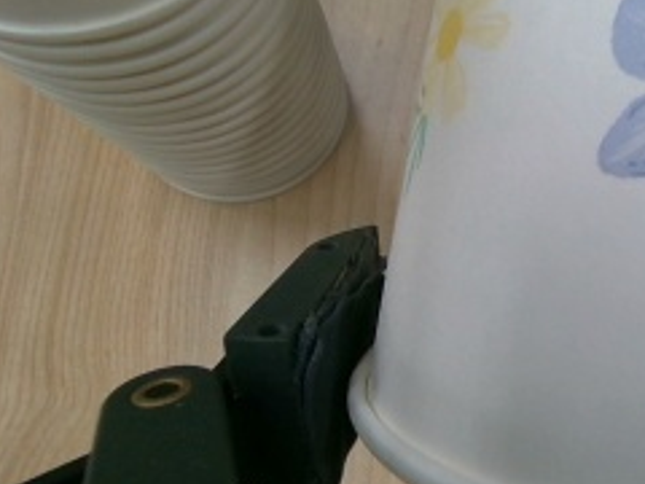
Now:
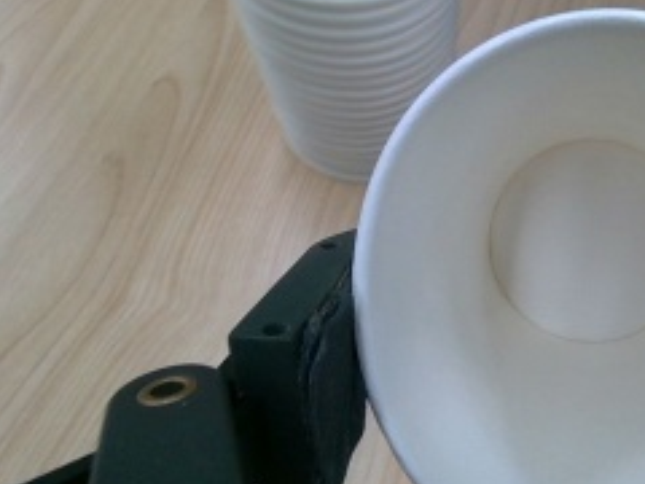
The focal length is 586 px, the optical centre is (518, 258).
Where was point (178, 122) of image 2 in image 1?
[4, 164]
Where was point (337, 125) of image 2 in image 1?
[187, 155]
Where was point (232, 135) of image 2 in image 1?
[78, 169]
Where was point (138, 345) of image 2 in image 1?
[26, 459]
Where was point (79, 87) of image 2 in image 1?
out of view
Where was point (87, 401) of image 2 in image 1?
out of view
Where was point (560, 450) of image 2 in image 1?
out of view
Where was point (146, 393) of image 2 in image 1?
on the gripper
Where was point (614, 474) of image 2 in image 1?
out of view
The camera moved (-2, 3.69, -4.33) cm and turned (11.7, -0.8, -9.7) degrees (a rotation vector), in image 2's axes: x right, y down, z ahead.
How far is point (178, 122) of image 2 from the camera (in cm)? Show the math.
In image 1: (4, 164)
Lens distortion: small
Corrected for the turn = (4, 164) rotated by (-11.7, 0.8, 9.7) degrees = (44, 203)
Parallax in x = 44 − 178 = -134 px
Pixels from centre = 44 − 518 = -474 px
Depth = (focal length × move right − pixels from centre × move ahead) ÷ parallax = (586 × (-2) − (-474) × (-4.33)) ÷ (-134) = (-1172 − 2052.42) ÷ (-134) = -3224.42 ÷ (-134) = 24.1 cm
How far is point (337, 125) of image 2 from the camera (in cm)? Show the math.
In image 1: (187, 155)
Lens distortion: small
Corrected for the turn = (187, 155) rotated by (-11.7, 0.8, 9.7) degrees = (217, 224)
Parallax in x = 217 − 337 = -120 px
Pixels from centre = 217 − 518 = -301 px
Depth = (focal length × move right − pixels from centre × move ahead) ÷ parallax = (586 × (-2) − (-301) × (-4.33)) ÷ (-120) = (-1172 − 1303.33) ÷ (-120) = -2475.33 ÷ (-120) = 20.6 cm
